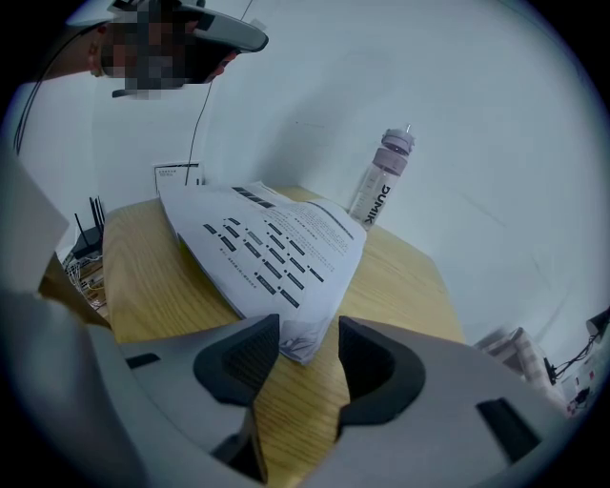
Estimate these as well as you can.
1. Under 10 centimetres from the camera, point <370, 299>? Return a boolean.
false
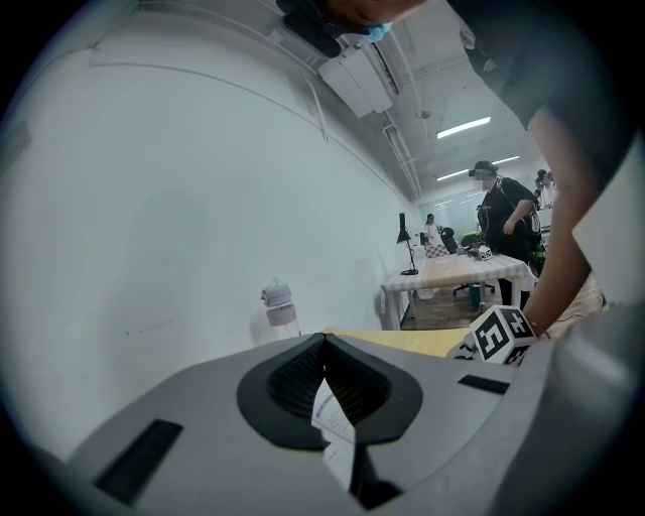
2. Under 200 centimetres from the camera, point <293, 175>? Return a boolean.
true
